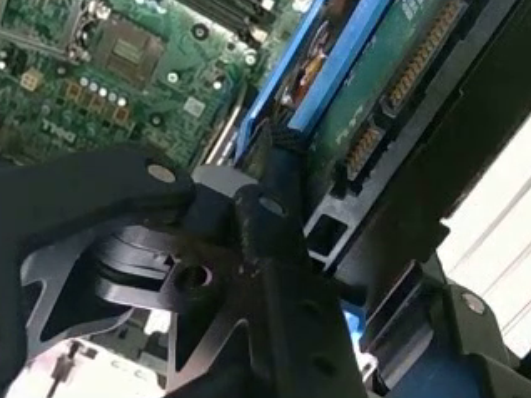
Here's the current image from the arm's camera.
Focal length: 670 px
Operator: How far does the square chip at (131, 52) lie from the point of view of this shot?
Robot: Approximately 45.9cm.
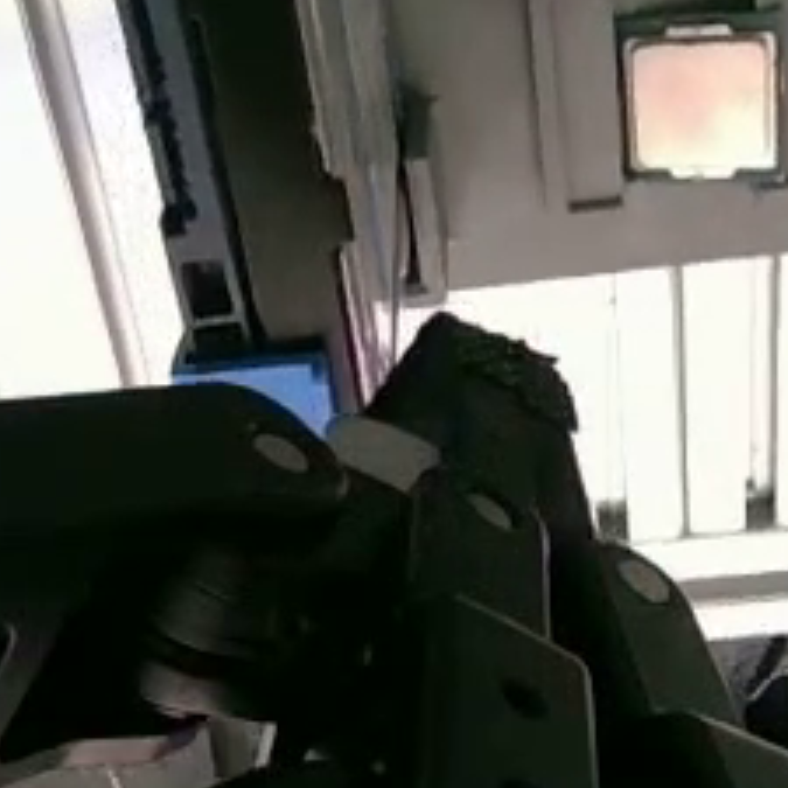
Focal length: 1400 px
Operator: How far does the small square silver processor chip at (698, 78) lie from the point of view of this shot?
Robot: Approximately 29.9cm.
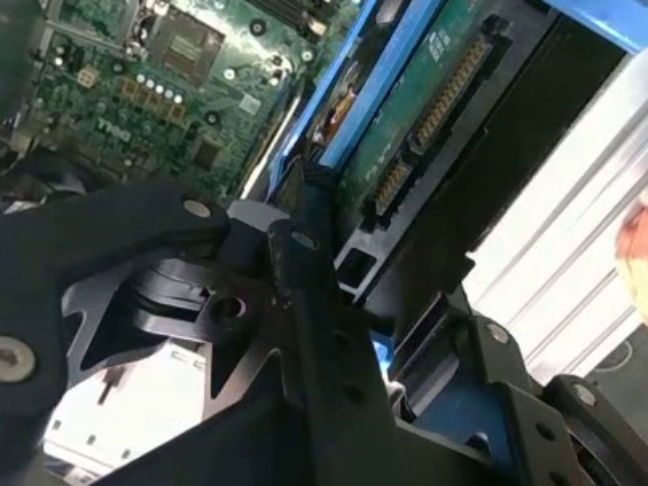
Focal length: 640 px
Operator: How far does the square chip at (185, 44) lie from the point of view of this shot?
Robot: Approximately 44.1cm.
